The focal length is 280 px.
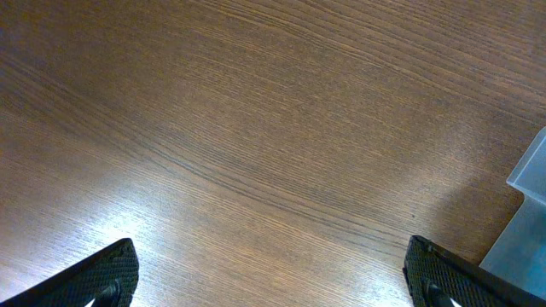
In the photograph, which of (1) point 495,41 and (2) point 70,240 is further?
(2) point 70,240

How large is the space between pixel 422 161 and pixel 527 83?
0.352 feet

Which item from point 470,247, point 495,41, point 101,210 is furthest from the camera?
point 101,210

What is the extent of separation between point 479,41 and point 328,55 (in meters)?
0.129

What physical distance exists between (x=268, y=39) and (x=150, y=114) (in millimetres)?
142

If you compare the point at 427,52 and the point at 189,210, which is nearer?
the point at 427,52

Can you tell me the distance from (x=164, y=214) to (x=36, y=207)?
0.531 ft

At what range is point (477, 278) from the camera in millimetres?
65

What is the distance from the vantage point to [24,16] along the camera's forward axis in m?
0.283

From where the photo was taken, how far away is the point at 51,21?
28.0 cm

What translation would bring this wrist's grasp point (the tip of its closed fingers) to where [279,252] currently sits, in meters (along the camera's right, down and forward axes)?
(0.007, 0.073, 0.203)

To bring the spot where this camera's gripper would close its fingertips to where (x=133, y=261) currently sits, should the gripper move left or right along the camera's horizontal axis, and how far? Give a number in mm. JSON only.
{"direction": "left", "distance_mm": 47}

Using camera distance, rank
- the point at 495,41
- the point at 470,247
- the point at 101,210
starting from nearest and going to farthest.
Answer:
the point at 495,41
the point at 470,247
the point at 101,210

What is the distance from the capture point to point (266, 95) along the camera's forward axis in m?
0.268

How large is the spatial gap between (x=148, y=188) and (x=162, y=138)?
0.192 feet

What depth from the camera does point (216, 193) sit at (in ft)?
0.964

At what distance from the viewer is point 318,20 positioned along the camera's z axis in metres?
0.250

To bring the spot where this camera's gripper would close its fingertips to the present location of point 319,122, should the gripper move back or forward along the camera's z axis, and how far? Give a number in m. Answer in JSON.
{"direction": "forward", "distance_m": 0.171}

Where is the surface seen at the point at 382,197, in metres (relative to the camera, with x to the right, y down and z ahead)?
(0.107, 0.043, 0.273)

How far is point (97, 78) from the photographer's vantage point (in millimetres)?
286

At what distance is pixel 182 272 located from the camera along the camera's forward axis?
0.318 m

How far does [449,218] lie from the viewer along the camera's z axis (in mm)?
269

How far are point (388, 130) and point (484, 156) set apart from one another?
90mm

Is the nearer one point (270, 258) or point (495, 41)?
point (495, 41)

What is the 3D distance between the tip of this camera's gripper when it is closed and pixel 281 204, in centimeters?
19.3

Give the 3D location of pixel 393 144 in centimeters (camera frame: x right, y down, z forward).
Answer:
(11.3, -0.9, 26.2)

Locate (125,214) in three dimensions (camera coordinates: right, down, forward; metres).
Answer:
(-0.168, 0.068, 0.312)
